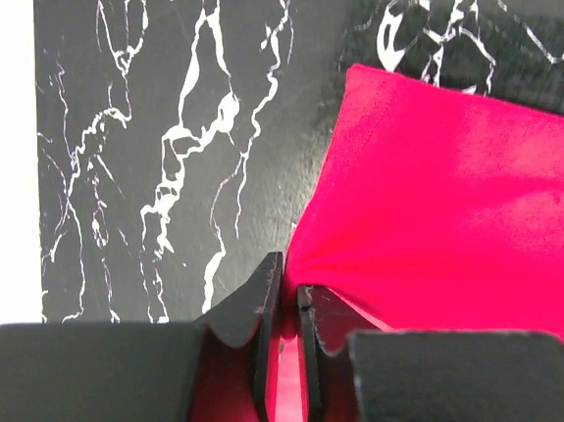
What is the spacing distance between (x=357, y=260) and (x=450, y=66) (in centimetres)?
9.6

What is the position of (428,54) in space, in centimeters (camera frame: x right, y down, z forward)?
(6.3, -6.8, 16.3)

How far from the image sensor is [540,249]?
15.5 centimetres

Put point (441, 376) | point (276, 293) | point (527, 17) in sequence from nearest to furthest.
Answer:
point (441, 376), point (276, 293), point (527, 17)

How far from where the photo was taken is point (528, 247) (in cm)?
15.7

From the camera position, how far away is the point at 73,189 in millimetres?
265

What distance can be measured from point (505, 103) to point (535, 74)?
0.051 ft

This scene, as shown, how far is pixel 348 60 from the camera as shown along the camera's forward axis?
0.577 feet

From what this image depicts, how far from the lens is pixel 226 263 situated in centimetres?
23.3

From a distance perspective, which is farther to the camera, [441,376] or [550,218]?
[550,218]

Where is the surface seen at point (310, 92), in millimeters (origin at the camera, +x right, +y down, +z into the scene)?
(14, -58, 187)

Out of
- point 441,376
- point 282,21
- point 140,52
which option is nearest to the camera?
point 441,376

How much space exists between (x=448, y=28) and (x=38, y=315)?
355 millimetres

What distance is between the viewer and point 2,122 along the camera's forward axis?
0.273 m

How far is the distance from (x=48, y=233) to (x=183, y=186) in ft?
0.435

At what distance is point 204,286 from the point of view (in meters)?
0.244

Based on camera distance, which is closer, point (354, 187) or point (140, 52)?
point (354, 187)

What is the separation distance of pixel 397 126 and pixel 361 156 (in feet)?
0.066

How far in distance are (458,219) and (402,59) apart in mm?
75

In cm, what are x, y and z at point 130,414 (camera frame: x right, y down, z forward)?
(-1.2, 1.6, 2.9)

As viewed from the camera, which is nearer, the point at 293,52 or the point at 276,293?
the point at 276,293

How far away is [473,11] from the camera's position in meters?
0.153

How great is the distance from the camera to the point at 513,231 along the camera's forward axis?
158 millimetres
